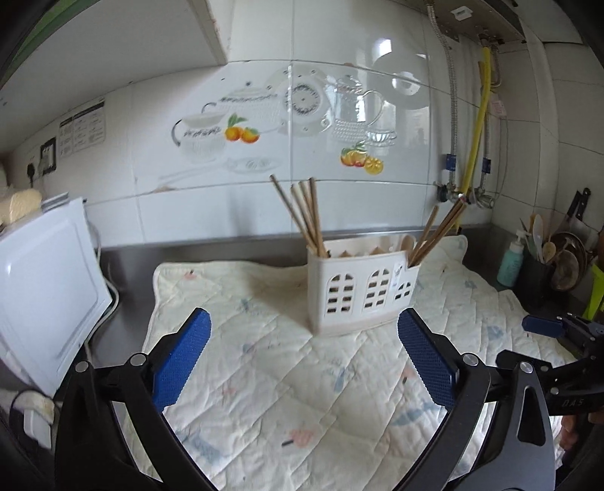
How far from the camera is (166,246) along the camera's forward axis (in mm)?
428

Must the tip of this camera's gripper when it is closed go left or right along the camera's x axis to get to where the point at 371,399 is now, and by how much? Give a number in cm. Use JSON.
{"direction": "right", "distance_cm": 8.7}

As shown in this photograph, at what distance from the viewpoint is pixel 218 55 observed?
282 millimetres

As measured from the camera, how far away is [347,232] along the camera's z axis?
505 mm

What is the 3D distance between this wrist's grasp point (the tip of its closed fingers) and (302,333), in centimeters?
26.4

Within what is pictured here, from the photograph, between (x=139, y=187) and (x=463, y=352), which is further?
(x=139, y=187)

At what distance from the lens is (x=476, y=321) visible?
0.355m

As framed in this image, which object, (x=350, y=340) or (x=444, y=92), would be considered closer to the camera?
(x=350, y=340)

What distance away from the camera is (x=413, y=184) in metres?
0.499

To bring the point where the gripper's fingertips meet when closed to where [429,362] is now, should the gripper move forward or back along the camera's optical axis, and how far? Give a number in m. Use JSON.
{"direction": "back", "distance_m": 0.056}

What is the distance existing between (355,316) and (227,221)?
305 mm

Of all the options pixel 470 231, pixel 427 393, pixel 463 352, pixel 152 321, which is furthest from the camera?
pixel 470 231

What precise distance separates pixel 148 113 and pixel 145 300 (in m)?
0.408

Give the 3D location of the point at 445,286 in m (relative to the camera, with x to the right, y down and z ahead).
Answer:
(0.342, 0.102, 0.483)

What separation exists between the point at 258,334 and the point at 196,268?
0.188 metres

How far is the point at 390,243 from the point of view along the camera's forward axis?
400 millimetres

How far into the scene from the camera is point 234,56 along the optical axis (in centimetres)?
32.5

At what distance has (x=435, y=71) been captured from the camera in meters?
0.392

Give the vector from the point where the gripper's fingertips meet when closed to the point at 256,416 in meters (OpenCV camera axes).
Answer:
(-0.059, 0.174, 0.091)

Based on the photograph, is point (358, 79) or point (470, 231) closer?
point (358, 79)

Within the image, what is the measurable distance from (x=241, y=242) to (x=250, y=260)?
4.2 centimetres

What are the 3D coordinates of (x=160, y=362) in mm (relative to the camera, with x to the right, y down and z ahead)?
(-52, 42, 63)

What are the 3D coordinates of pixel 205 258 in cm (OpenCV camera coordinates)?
(-20.4, 2.9, 44.7)

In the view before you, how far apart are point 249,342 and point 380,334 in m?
0.217

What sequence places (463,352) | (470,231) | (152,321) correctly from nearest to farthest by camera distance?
(463,352), (152,321), (470,231)

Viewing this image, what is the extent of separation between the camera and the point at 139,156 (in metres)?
0.359

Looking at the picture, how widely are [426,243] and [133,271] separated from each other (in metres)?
0.607
